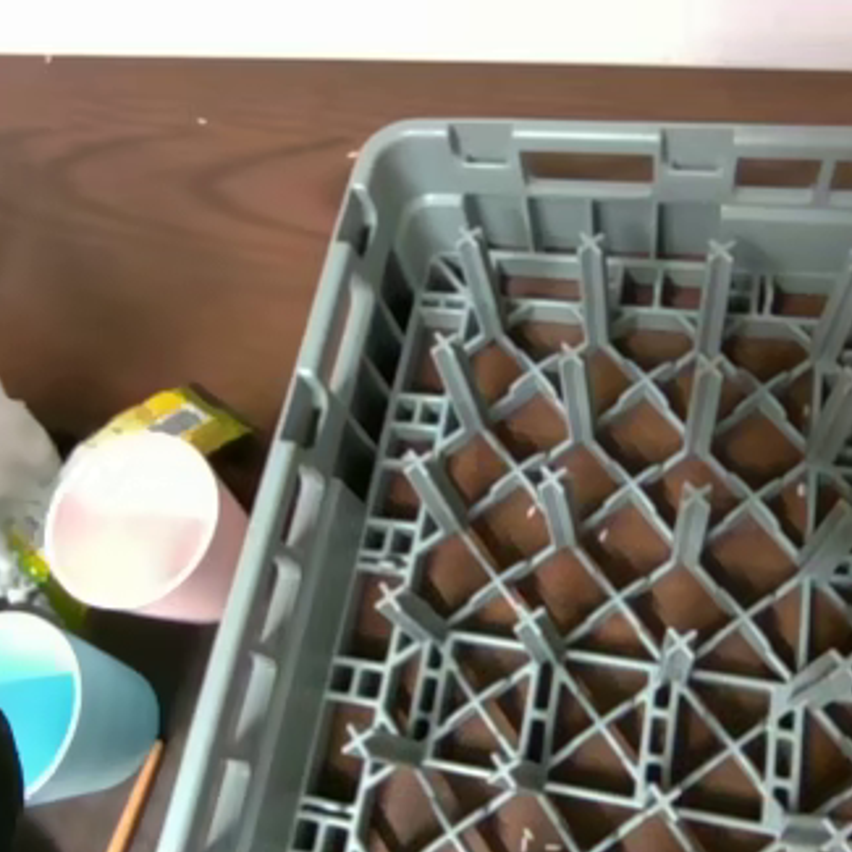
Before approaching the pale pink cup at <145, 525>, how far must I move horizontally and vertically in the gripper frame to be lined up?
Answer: 5.3 inches to the left; 3.8 inches down.
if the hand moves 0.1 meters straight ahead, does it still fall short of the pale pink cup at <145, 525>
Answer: Yep.
